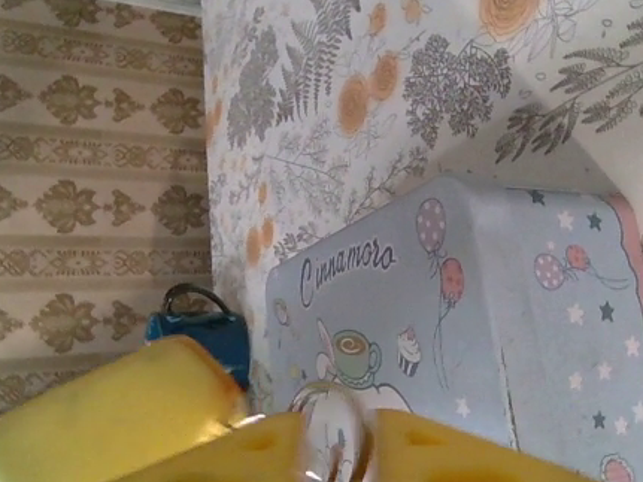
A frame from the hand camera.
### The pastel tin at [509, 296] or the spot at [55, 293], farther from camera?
The spot at [55, 293]

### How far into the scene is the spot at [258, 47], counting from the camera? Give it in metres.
0.556 m

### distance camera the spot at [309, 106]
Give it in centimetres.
45.0 cm

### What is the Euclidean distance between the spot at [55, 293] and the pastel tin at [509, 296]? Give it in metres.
0.642 m

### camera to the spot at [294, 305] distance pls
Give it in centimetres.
28.0 cm

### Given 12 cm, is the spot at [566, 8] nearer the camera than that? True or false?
False

